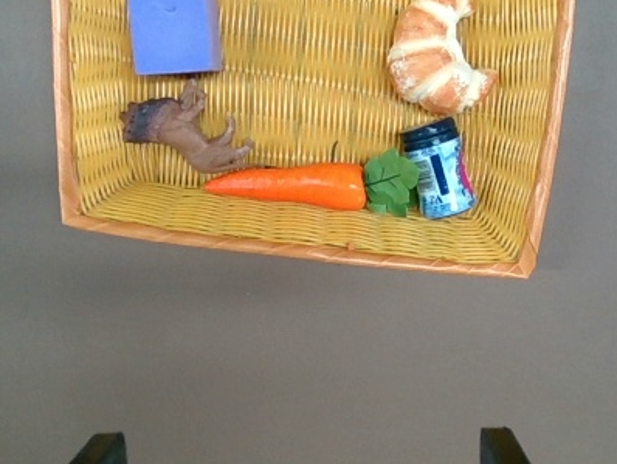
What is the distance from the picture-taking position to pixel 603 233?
0.532 meters

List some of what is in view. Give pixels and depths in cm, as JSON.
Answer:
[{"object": "carrot", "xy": [289, 185], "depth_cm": 51.4}, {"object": "croissant", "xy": [437, 50], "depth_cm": 46.5}, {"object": "purple cube", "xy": [174, 31], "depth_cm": 45.9}, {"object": "brown toy animal", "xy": [180, 129], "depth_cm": 50.7}, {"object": "small dark jar", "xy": [437, 169], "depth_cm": 48.5}]

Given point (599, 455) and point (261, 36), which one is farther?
point (599, 455)

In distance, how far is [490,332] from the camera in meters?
0.559

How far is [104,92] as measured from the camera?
1.664 ft

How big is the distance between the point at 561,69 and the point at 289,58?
22.4 centimetres

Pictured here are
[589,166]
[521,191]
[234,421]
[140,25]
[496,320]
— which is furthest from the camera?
[234,421]

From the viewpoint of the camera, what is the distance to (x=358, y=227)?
51.1 cm

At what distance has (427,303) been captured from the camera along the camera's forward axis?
1.827 ft

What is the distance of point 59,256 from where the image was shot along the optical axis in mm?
569

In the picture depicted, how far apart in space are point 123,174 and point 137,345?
165mm

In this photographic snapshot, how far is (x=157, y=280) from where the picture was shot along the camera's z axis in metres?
0.568

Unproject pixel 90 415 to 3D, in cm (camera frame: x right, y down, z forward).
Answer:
(-21.2, 17.9, 60.1)

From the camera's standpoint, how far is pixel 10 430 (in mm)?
611

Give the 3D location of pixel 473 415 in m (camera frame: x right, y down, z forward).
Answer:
(0.161, 0.178, 0.578)

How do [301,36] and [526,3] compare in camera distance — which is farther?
[301,36]

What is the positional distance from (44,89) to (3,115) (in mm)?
44

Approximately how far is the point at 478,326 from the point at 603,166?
185mm
